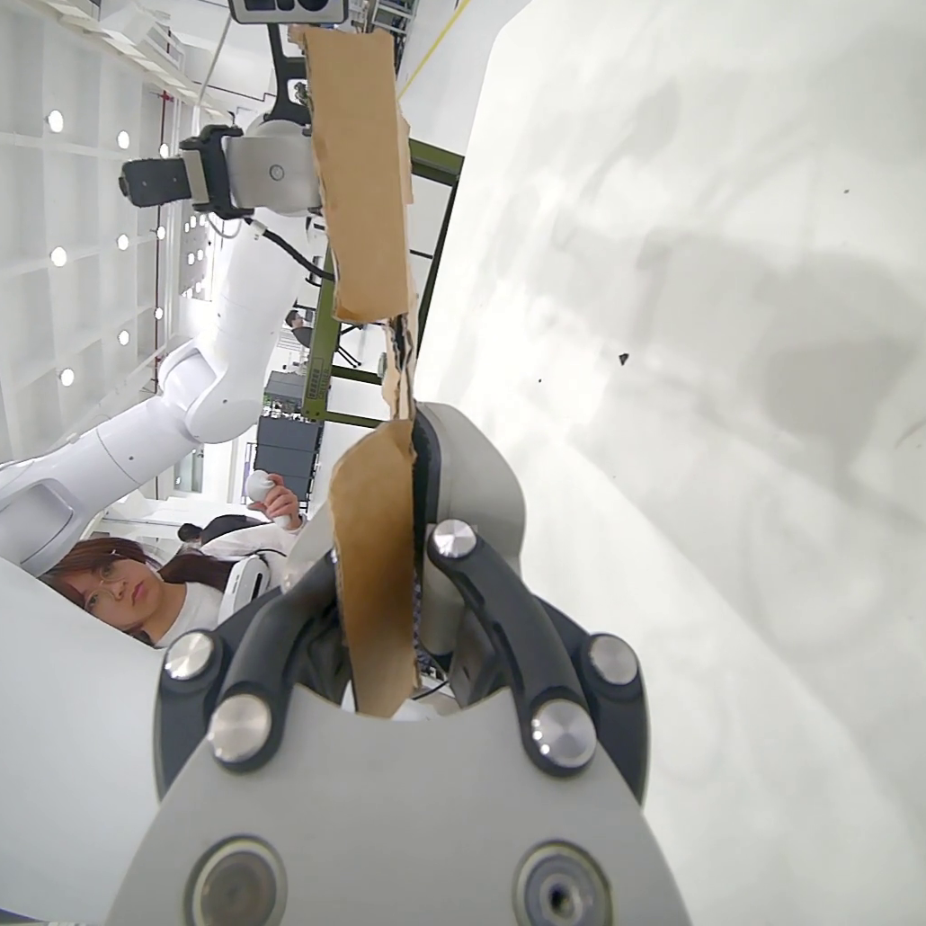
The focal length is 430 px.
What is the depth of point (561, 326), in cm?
34.9
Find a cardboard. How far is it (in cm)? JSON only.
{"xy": [359, 126], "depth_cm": 8.6}
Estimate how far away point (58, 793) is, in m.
0.27
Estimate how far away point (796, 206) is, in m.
0.18
